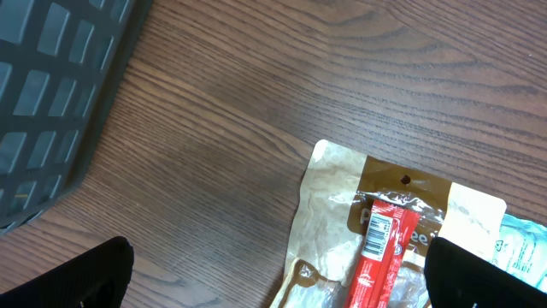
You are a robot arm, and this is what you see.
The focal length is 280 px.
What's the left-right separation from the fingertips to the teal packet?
right by 195 millimeters
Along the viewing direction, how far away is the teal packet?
about 216 millimeters
